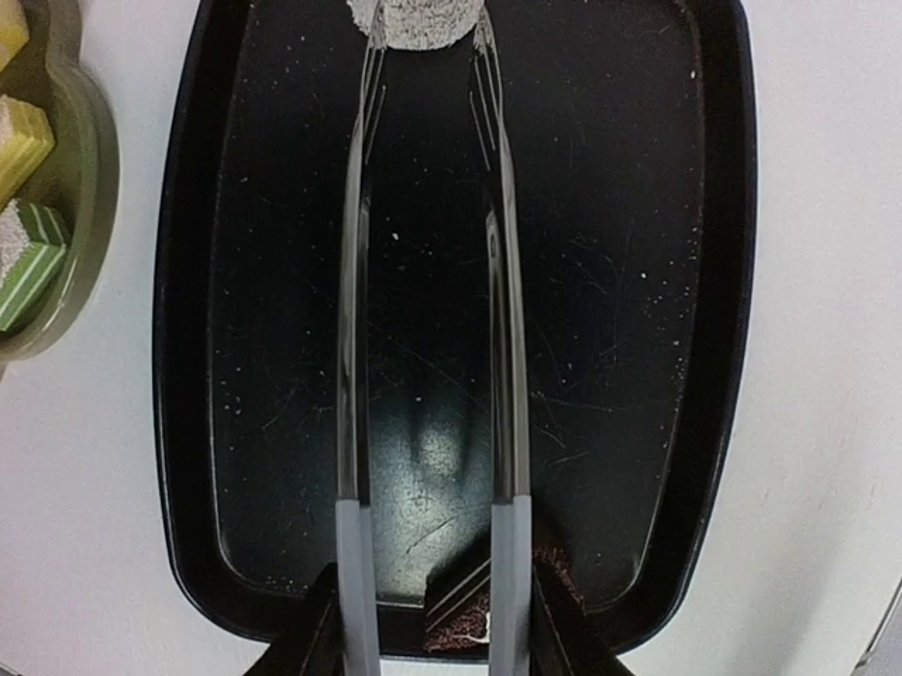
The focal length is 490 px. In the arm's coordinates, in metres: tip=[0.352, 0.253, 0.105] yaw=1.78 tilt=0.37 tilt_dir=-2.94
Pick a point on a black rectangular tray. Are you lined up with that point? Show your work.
Black rectangular tray: pixel (627, 92)
Where the gripper would land: (437, 441)
Gap right in the image ≈ 0.087 m
Gap up in the image ≈ 0.152 m
Image right, in the arm's axes = (cos(yaw), sin(yaw)) = (cos(1.78), sin(1.78)) = (-0.208, 0.978)
Image up, in the arm's axes = (-sin(yaw), cos(yaw)) = (-0.978, -0.208)
Move = gap right × image right + gap up × image up = 0.087 × (-0.208, 0.978) + 0.152 × (-0.978, -0.208) = (-0.167, 0.053) m
Goal = tip + move = (0.352, 0.253) + (-0.167, 0.053) = (0.185, 0.306) m
Distance to move = √((-0.167)² + 0.053²) = 0.175 m
Lined up (within 0.02 m)? 0.175 ≥ 0.02, so no
